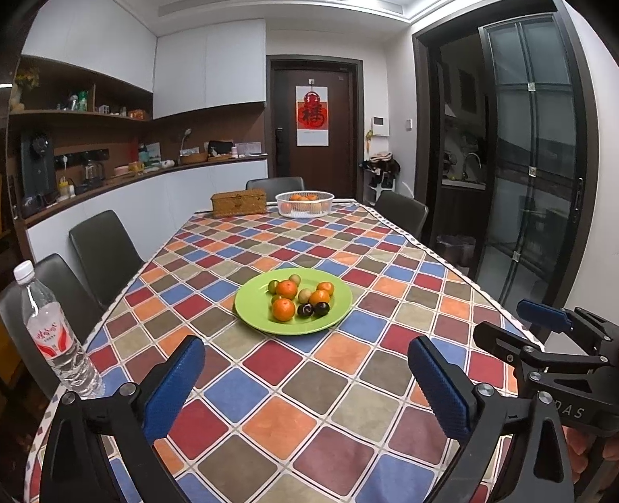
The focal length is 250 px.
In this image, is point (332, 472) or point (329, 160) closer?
point (332, 472)

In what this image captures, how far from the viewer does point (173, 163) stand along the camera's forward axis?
198.7 cm

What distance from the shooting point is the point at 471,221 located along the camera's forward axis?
7.379 ft

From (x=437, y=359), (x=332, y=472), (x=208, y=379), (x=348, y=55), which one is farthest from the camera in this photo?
(x=348, y=55)

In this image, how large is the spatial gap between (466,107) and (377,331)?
114.00 inches

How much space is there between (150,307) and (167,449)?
340mm

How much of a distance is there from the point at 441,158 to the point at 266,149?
64.33 inches

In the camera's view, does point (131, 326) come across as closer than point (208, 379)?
No

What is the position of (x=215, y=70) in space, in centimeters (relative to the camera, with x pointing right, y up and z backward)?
(-79.7, 157.8, -160.9)

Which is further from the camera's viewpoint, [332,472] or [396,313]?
[396,313]

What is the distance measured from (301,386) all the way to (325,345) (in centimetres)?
8.6

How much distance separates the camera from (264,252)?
71.7 cm

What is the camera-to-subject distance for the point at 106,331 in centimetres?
36.4

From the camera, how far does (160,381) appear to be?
0.197 feet

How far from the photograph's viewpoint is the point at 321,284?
481mm

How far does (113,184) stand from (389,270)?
1.471 meters

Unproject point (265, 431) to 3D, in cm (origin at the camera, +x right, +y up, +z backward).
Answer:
(-5.1, -20.8, -23.1)

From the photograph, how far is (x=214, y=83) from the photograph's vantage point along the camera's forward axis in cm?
165.7

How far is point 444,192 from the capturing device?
2064 millimetres

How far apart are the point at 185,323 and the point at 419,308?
457 mm

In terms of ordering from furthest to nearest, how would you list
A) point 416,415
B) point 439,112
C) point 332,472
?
1. point 439,112
2. point 416,415
3. point 332,472

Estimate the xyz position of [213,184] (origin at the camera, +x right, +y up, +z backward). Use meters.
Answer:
(-0.842, 0.597, -2.020)

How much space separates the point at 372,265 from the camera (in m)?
0.634
